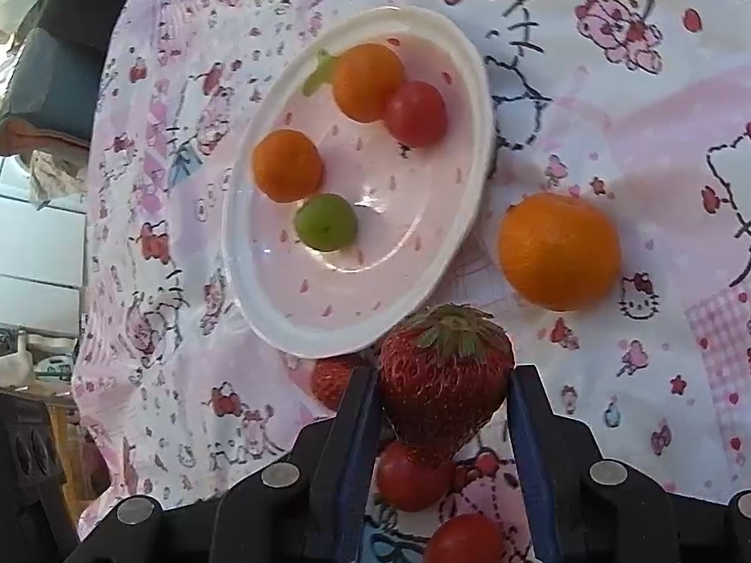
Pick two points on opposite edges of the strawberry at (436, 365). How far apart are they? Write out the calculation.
True size ≈ 3.1 cm
Opposite edges: (405, 321), (480, 427)
Size in the image = √((480 − 405)² + (427 − 321)²) = 130 px
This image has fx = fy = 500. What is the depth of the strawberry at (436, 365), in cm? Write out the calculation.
Distance = focal length × true size ÷ size in the image = 500 × 3.1 ÷ 130 = 11.9 cm
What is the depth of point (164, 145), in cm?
40.7
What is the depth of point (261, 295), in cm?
28.1
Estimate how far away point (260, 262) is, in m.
0.30
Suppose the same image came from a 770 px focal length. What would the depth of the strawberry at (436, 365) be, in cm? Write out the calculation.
Distance = focal length × true size ÷ size in the image = 770 × 3.1 ÷ 130 = 18.4 cm
